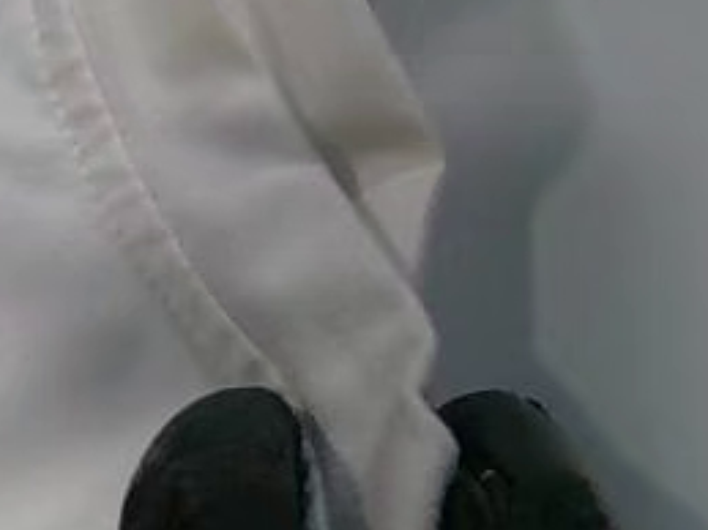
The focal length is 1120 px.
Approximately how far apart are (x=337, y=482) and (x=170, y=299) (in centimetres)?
3.1

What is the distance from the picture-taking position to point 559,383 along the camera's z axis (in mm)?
107

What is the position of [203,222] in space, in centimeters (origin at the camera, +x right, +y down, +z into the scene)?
(-1.5, -0.4, 10.9)

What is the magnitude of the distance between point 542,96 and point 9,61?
0.195 feet

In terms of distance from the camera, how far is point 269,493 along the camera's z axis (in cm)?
7.2

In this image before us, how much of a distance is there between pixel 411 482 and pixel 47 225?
53mm

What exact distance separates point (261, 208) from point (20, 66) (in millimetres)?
36

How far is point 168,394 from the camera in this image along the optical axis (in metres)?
0.11

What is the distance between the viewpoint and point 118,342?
0.364ft

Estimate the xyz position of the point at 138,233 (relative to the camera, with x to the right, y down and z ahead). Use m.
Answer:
(-0.022, -0.003, 0.111)

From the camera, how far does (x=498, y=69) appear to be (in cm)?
12.4

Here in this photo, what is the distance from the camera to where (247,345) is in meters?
0.10

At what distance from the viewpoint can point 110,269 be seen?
0.369 feet

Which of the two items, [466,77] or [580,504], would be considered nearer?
[580,504]

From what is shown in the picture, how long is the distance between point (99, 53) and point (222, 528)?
66 millimetres

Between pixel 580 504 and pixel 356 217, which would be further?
pixel 356 217

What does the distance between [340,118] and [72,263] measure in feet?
0.10

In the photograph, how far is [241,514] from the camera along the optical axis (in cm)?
6.9

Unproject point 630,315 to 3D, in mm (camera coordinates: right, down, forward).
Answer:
(27, 5, 111)

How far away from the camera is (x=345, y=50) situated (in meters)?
0.12
